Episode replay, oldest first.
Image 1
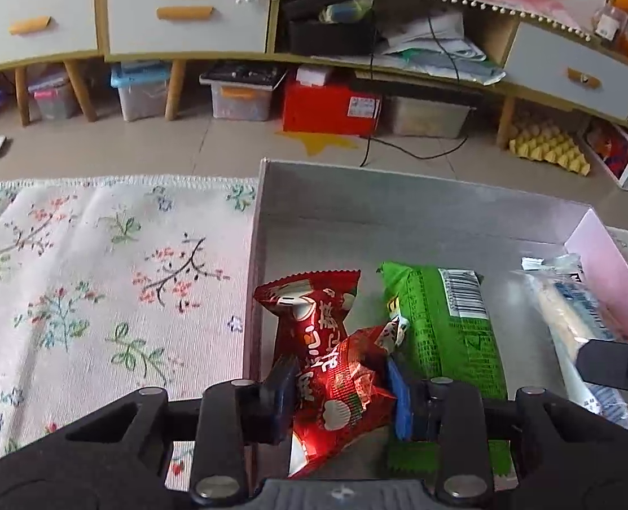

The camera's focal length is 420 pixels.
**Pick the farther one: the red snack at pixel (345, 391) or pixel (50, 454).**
The red snack at pixel (345, 391).

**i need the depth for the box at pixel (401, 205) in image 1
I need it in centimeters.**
Approximately 26.7 centimeters.

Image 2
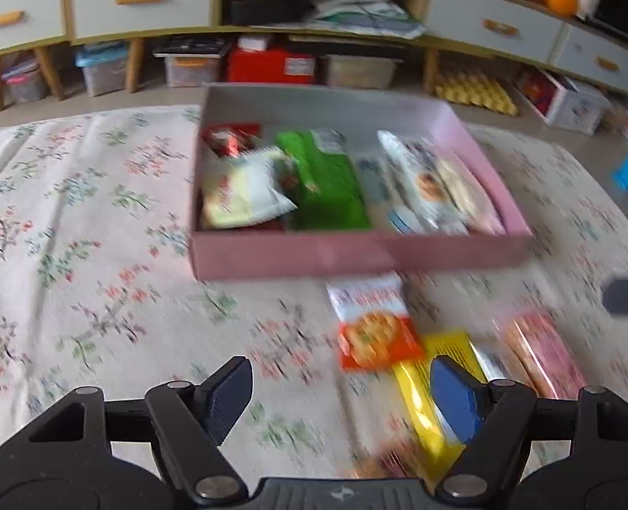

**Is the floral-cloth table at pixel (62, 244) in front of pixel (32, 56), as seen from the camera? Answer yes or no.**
Yes.

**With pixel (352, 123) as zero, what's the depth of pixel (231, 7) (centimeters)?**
Approximately 47.3 centimeters.

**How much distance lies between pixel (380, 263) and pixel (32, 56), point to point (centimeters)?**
Approximately 116.0 centimeters.

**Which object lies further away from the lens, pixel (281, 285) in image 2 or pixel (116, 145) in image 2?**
Pixel (116, 145) in image 2.

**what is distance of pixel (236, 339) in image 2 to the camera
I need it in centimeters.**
Approximately 24.8 centimeters.

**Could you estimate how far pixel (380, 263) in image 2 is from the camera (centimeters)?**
Approximately 28.5 centimeters.

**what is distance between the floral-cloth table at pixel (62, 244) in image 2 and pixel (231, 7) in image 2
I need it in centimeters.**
Approximately 85.2 centimeters.

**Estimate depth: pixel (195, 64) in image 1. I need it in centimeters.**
Approximately 89.1 centimeters.

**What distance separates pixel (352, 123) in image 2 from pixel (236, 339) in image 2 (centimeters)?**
Approximately 26.1 centimeters.

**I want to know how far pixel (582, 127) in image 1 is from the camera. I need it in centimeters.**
Approximately 122.1 centimeters.

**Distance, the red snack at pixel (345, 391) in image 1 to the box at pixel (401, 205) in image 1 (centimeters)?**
Approximately 16.5 centimeters.

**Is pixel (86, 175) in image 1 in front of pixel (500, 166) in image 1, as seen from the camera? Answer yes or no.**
Yes.

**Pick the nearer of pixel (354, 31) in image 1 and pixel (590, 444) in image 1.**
Pixel (590, 444) in image 1.

